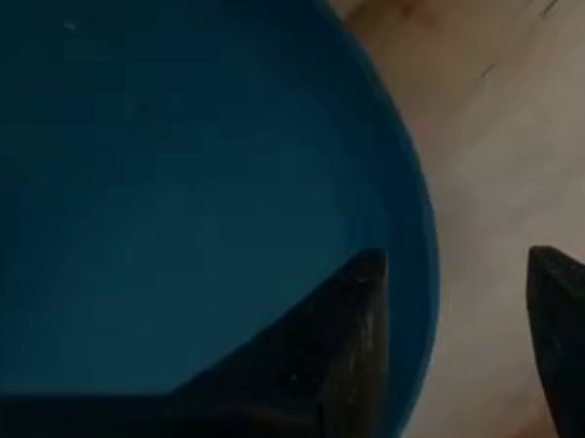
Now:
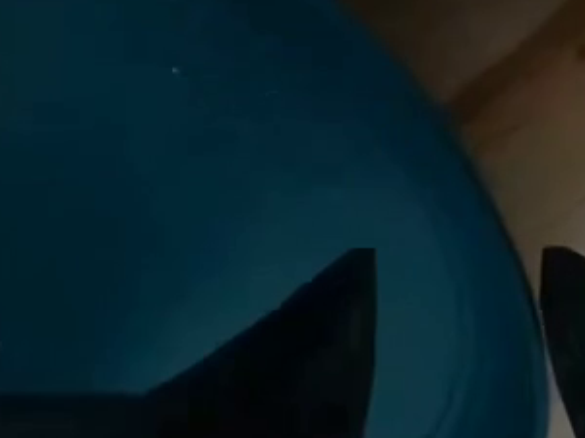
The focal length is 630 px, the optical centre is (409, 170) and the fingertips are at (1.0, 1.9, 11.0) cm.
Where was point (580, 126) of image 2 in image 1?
[408, 71]
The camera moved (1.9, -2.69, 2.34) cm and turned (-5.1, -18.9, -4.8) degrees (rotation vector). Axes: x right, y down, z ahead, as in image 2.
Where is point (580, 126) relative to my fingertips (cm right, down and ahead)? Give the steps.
Same point in image 1: (408, 71)
Lens distortion: small
Corrected for the turn = (408, 71) rotated by (5.1, 18.9, 4.8) degrees = (637, 14)
Shift in y = 14 − 126 = -112 px
Pixels from centre = 14 − 170 = -156 px
Depth = (focal length × move down − pixels from centre × move ahead) ÷ shift = (630 × (-2.69) − (-156) × 2.34) ÷ (-112) = (-1694.7 − (-365.04)) ÷ (-112) = -1329.66 ÷ (-112) = 11.9 cm
Right of the camera = (x − centre x) × depth ÷ focal length = (580 − 409) × 11.9 ÷ 630 = 3.2 cm
Down from the camera = (y − centre y) × depth ÷ focal length = (126 − 170) × 11.9 ÷ 630 = -0.8 cm
Offset = (right, down, depth) − fingertips = (3.2, -0.8, 11.9) − (1.0, 1.9, 11.0) = (2.2, -2.7, 0.9) cm
Would closing now pinch that exact spot? no
